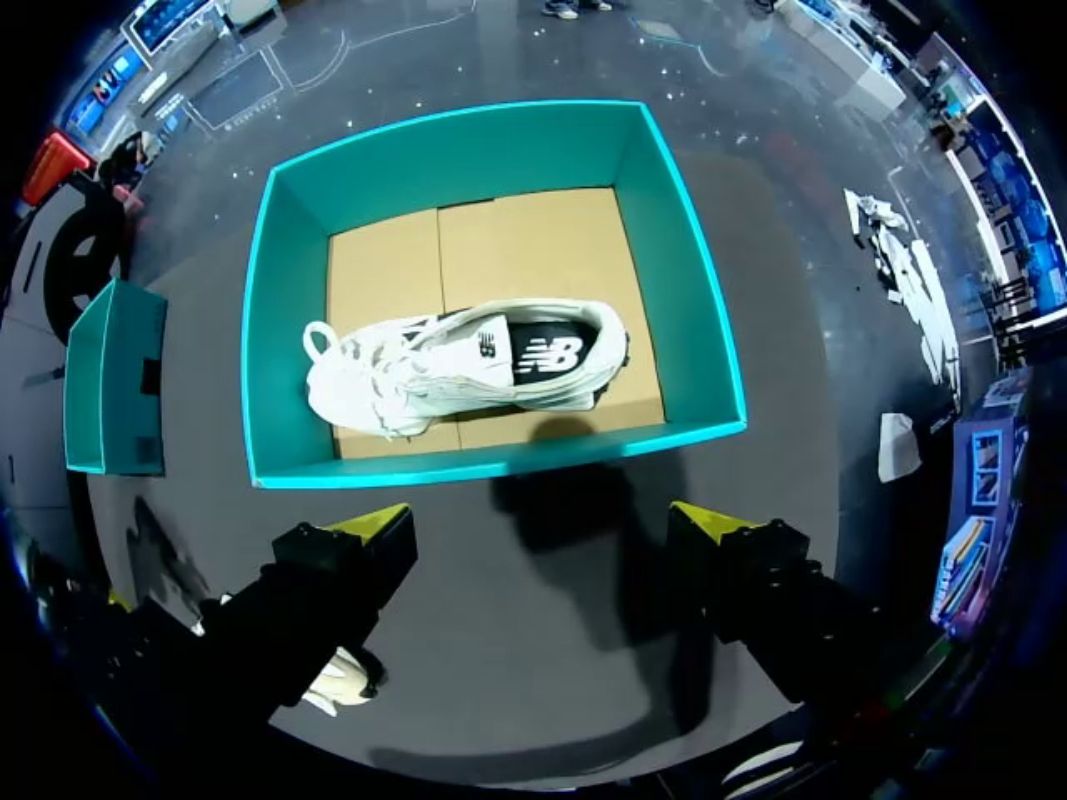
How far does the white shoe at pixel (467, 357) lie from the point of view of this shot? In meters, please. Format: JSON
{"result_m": 0.25}

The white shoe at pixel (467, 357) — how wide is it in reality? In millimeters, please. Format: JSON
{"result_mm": 75}

